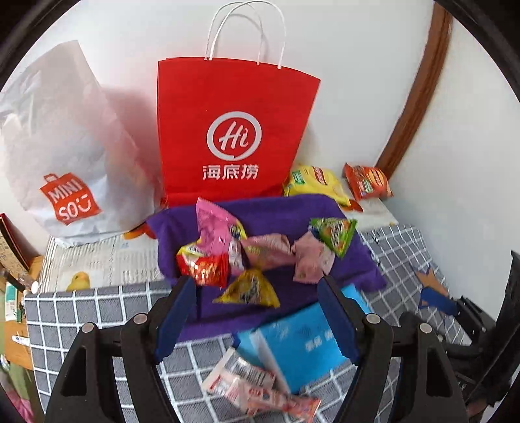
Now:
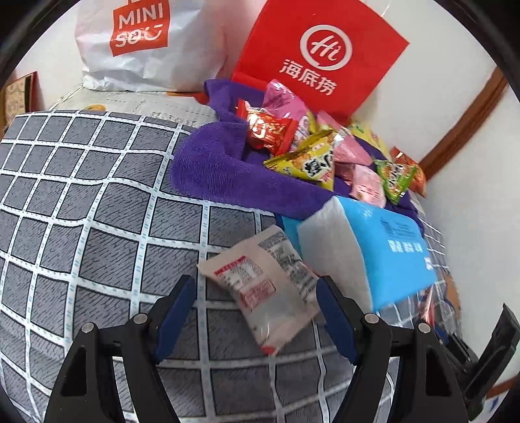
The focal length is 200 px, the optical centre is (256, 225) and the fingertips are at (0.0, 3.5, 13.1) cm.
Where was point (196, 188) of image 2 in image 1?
[179, 338]
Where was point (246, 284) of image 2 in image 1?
[226, 392]
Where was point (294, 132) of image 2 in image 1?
[227, 262]
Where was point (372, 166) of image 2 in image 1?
[314, 231]
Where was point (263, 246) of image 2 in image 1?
[228, 367]
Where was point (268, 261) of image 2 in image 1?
[232, 376]
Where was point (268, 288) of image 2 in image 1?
[236, 390]
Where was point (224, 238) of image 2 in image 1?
[206, 361]
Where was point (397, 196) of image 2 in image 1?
[342, 251]
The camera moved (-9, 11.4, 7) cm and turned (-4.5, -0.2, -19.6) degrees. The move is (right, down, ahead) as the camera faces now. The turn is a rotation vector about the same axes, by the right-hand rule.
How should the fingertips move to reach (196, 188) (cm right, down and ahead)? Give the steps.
Same point in image 1: (179, 338)
Lens distortion: too large to triangulate
Depth by eye ~ 14.6 cm
Right of the camera ~ -4.6 cm
Down from the camera ~ -2.8 cm
Offset = (right, down, depth) - fingertips = (-4.6, -2.8, 14.6) - (0.0, 3.5, 13.1) = (-4.6, -6.3, 1.5) cm
Between the fingers? no
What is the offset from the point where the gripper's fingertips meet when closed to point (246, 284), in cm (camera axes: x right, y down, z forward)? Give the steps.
Same point in image 1: (226, 392)
Lens distortion: too large to triangulate
Depth by eye ~ 11.4 cm
Right of the camera = (x - centre x) * depth / focal length = (246 - 256) * 11.4 / 200 = -0.6 cm
Down from the camera = (y - centre y) * depth / focal length = (284 - 225) * 11.4 / 200 = 3.4 cm
Offset = (right, down, depth) - fingertips = (-0.6, 3.4, 11.4) - (0.0, 3.5, 13.1) = (-0.6, -0.1, -1.7) cm
Between the fingers? yes
